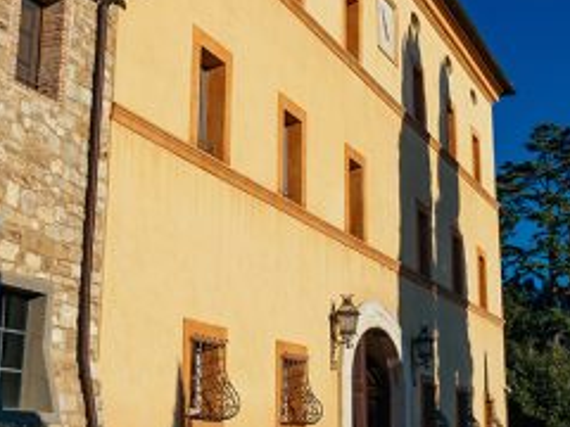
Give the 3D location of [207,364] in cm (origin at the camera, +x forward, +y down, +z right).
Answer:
(1221, 187, -97)

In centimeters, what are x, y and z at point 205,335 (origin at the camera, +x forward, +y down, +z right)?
(1206, 150, -99)

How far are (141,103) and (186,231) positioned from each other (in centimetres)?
170

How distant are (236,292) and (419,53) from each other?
1122cm

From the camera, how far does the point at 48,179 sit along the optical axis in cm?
968

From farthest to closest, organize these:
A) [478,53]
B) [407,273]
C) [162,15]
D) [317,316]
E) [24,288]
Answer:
[478,53] > [407,273] > [317,316] > [162,15] > [24,288]

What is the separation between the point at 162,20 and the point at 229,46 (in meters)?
1.72

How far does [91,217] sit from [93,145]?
0.79 meters

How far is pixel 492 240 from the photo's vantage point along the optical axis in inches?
1082

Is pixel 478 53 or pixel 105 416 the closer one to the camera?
pixel 105 416

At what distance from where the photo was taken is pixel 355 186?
721 inches

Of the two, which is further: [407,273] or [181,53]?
[407,273]

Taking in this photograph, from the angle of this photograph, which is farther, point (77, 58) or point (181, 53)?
point (181, 53)

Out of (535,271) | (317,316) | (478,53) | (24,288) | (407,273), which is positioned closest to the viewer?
(24,288)

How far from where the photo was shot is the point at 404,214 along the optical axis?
20477mm

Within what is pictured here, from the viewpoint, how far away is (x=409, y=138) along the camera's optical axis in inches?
832

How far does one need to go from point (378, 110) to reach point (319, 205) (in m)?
3.97

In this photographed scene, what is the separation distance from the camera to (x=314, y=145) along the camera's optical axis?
53.1 ft

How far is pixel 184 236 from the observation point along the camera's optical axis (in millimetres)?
11902

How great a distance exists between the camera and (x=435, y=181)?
74.6ft

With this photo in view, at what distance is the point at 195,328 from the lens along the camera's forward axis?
1189 cm

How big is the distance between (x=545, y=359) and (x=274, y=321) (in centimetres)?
1825

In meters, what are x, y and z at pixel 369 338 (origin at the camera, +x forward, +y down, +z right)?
(18.39, 2.31, 1.57)
